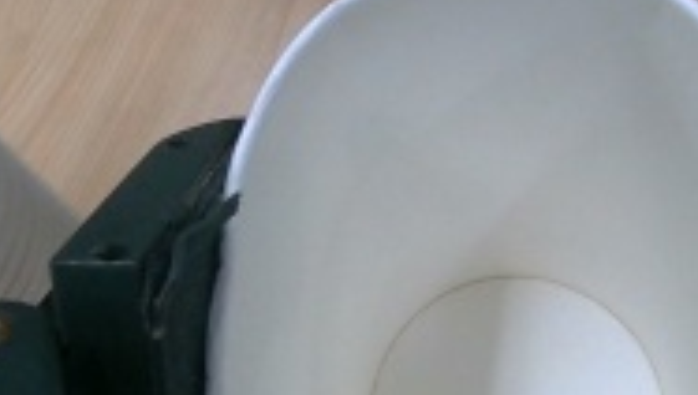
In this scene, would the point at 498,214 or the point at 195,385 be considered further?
the point at 498,214

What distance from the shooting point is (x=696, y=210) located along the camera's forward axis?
96mm

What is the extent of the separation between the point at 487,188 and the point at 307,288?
0.029 meters

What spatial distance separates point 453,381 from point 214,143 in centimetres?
6.0

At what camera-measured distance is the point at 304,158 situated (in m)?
0.097

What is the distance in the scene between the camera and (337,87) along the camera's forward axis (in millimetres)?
96

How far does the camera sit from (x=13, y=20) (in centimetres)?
33.8

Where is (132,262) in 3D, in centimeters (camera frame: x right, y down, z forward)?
(-1.9, 0.6, 7.4)

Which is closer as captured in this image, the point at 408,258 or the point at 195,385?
the point at 195,385

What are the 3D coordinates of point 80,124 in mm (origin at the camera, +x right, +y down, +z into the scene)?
(-96, -27, 308)

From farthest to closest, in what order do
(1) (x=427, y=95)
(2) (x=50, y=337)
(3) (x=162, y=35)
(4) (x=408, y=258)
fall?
(3) (x=162, y=35) > (4) (x=408, y=258) > (1) (x=427, y=95) > (2) (x=50, y=337)

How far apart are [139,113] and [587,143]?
232 mm

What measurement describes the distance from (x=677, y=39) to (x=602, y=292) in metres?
0.049

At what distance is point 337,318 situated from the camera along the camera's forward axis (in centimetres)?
11.4

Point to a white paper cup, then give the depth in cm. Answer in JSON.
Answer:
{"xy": [528, 340], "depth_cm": 13.0}

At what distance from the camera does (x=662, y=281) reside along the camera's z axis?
108 millimetres

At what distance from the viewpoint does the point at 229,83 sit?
12.07 inches

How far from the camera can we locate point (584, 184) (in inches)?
4.21
